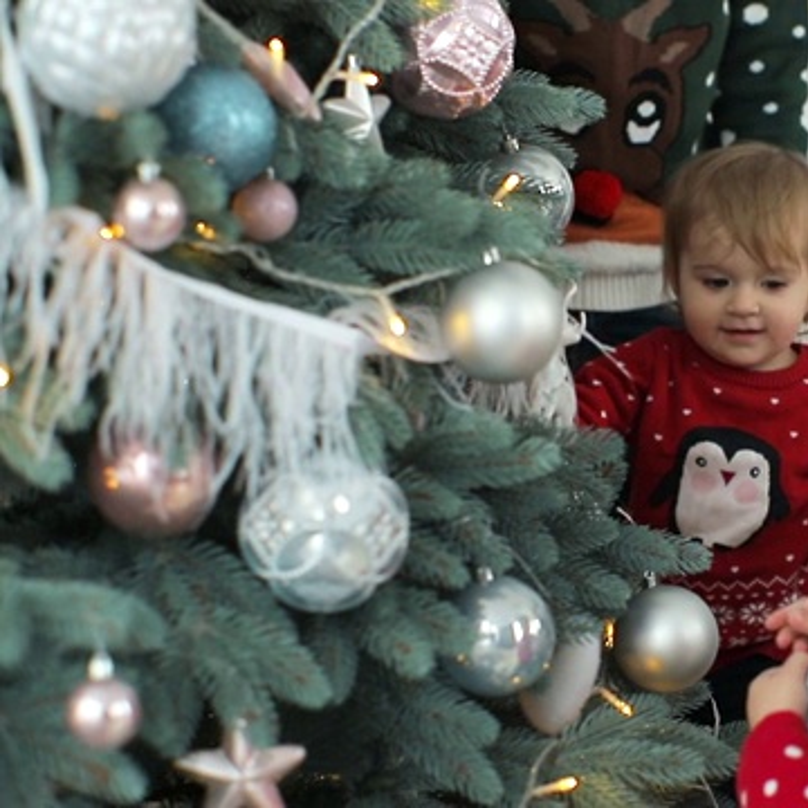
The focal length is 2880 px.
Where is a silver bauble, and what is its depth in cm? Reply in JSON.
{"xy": [326, 537], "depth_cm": 172.9}
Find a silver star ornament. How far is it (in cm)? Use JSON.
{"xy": [357, 106], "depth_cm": 183.9}
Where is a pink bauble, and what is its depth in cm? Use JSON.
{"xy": [151, 490], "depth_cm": 170.7}
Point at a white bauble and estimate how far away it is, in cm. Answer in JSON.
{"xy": [564, 685], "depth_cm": 195.9}
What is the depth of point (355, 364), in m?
1.759
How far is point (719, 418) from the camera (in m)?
2.358
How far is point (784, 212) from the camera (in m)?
2.324
